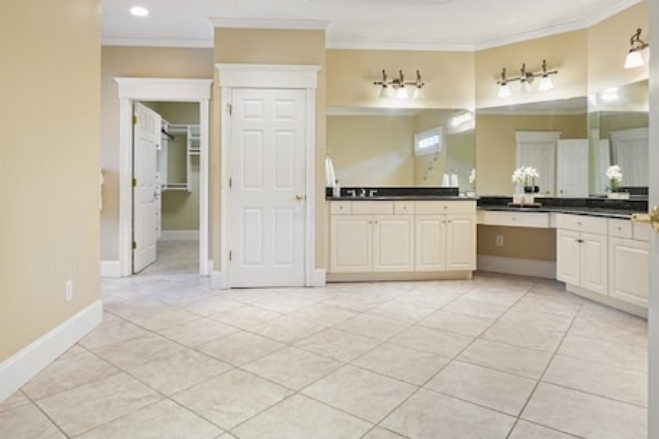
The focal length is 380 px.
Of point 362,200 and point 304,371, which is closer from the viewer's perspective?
point 304,371

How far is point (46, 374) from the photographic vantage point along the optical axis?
2.02 m

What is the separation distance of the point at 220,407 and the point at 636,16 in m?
4.65

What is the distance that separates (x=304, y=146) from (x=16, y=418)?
117 inches

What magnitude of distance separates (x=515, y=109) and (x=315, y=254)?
9.53 ft

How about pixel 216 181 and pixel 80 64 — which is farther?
pixel 216 181

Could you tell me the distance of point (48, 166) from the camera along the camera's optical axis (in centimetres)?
205

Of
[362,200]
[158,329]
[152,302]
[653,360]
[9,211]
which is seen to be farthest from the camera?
[362,200]

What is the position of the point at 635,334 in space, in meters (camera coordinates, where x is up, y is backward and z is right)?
(-0.80, -3.05, 2.17)

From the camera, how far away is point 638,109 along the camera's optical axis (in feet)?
12.3

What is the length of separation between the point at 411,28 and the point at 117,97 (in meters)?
3.40

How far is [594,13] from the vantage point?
13.1 feet

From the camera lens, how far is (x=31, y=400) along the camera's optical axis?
1778mm

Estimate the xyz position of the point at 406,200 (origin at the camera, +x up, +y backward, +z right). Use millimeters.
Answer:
(230, -4189, 808)

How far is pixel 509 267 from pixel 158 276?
416cm

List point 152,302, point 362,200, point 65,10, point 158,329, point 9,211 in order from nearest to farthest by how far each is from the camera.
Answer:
point 9,211
point 65,10
point 158,329
point 152,302
point 362,200

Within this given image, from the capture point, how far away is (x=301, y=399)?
193 centimetres

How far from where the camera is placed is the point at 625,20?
147 inches

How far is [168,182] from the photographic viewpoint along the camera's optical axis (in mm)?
6893

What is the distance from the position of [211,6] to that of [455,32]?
8.91ft

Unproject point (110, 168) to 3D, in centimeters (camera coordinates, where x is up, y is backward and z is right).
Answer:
(60, -408, -254)

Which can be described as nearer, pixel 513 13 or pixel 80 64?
pixel 80 64

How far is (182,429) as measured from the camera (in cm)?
165
